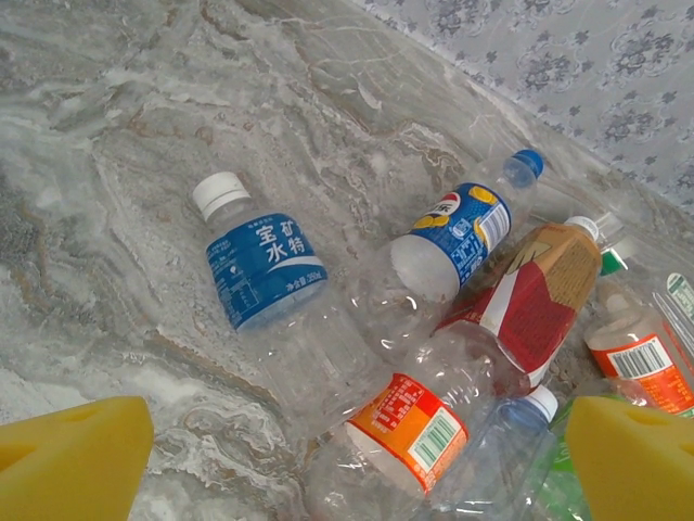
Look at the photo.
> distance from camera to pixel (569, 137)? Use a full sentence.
Along the camera's viewing axis, pixel (569, 137) is 0.482 meters out.
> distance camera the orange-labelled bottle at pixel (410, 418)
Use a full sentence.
The range from the camera to the orange-labelled bottle at pixel (410, 418) is 0.232 meters.
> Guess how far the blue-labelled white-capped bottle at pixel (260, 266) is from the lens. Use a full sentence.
Looking through the camera, the blue-labelled white-capped bottle at pixel (260, 266) is about 0.227 meters away.
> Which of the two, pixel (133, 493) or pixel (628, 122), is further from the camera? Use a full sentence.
Of the two, pixel (133, 493) and pixel (628, 122), the farther is pixel (628, 122).
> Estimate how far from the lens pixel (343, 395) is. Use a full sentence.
Pixel (343, 395) lies at roughly 0.265 meters from the camera.
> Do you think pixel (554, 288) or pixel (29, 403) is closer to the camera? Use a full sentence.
Of pixel (554, 288) and pixel (29, 403), nearest the camera position is pixel (29, 403).
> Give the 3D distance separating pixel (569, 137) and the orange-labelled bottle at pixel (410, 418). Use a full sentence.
The 3D distance between pixel (569, 137) and the orange-labelled bottle at pixel (410, 418) comes to 0.401 meters.
